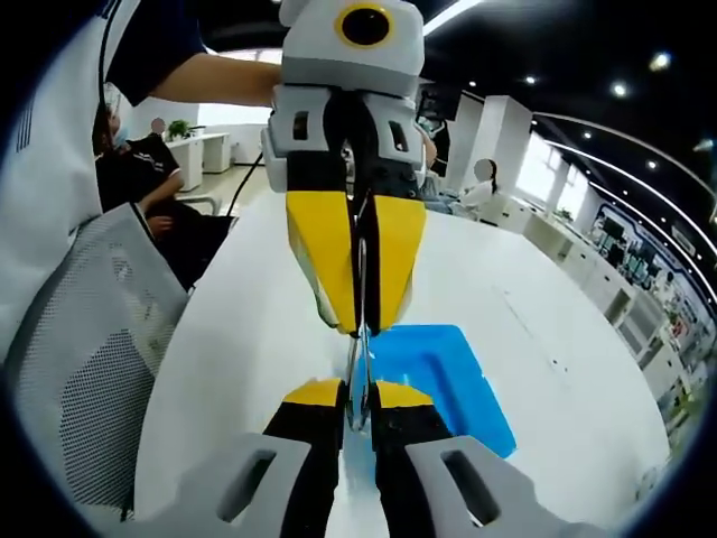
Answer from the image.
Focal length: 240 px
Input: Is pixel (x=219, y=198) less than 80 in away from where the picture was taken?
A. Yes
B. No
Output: A
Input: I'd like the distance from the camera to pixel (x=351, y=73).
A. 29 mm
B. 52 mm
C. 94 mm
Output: C
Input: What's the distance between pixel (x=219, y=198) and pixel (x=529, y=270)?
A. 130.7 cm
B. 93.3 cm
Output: A
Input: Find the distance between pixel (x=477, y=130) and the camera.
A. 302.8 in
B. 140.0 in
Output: B
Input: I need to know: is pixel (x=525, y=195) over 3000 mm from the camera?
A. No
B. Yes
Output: B
